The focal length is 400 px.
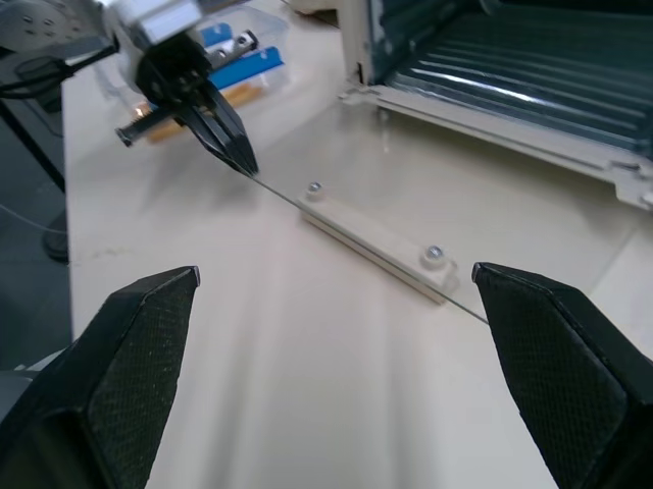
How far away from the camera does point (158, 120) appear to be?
304mm

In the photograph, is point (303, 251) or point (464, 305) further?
point (303, 251)

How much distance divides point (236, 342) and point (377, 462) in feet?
0.338

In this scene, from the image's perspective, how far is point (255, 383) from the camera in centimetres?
21.7

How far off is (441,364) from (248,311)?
0.386 ft

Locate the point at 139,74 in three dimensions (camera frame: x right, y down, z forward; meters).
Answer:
(-0.129, -0.120, 0.286)

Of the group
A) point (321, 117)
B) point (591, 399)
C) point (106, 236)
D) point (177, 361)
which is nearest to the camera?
point (591, 399)

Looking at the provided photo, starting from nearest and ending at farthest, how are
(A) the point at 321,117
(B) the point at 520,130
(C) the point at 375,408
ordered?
(C) the point at 375,408 < (B) the point at 520,130 < (A) the point at 321,117

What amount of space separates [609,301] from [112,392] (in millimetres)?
234

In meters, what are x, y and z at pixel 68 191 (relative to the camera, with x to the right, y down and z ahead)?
(-0.241, -0.049, 0.383)

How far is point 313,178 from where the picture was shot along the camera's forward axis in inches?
13.00

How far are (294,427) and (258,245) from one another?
0.434 feet

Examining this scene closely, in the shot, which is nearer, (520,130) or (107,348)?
(107,348)

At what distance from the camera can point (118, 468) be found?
0.200ft

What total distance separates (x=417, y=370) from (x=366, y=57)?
0.871ft

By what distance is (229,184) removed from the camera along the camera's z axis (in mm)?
344

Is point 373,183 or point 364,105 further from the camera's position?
point 364,105

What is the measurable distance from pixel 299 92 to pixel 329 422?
0.358 m

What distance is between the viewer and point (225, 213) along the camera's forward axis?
320 millimetres

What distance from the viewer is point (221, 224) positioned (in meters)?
0.311

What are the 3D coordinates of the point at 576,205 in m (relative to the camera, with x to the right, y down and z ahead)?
(0.165, -0.024, 0.256)

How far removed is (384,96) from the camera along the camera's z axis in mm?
339

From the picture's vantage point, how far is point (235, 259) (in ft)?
0.931
